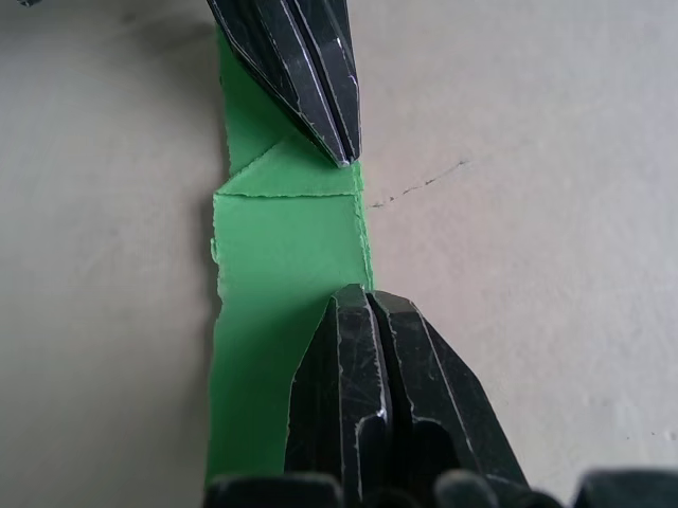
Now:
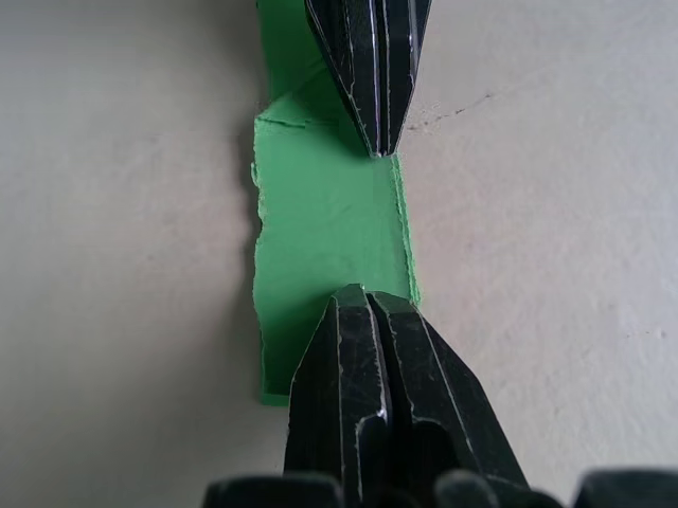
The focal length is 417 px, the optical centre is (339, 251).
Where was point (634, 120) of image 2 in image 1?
[629, 180]
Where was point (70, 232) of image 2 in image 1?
[37, 322]
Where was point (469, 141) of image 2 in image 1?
[440, 214]
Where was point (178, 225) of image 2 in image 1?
[138, 314]
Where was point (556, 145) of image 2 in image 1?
[538, 213]
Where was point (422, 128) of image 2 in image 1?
[387, 204]
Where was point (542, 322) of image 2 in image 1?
[521, 419]
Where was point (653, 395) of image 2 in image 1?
out of view
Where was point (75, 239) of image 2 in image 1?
[41, 330]
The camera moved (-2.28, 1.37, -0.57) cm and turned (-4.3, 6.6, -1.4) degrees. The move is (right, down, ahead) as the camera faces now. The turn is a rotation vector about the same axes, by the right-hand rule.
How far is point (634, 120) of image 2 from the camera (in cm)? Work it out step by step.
Match in image 1: (629, 180)
Lens distortion: small
Without the rotation = (629, 180) rotated by (4.3, -6.6, 1.4) degrees = (568, 160)
Shift in x = 568 - 634 = -66 px
Pixels from centre = 568 - 339 = 229 px
Depth = (focal length × move right - pixels from centre × move ahead) / shift = (417 × (-2.28) - 229 × (-0.57)) / (-66) = (-950.76 - (-130.53)) / (-66) = -820.23 / (-66) = 12.4 cm
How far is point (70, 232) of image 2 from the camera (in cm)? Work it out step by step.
Match in image 1: (37, 322)
Lens distortion: small
Without the rotation = (37, 322) rotated by (4.3, -6.6, 1.4) degrees = (-41, 287)
Shift in x = -41 - 70 = -111 px
Pixels from centre = -41 - 339 = -380 px
Depth = (focal length × move right - pixels from centre × move ahead) / shift = (417 × (-2.28) - (-380) × (-0.57)) / (-111) = (-950.76 - 216.6) / (-111) = -1167.36 / (-111) = 10.5 cm
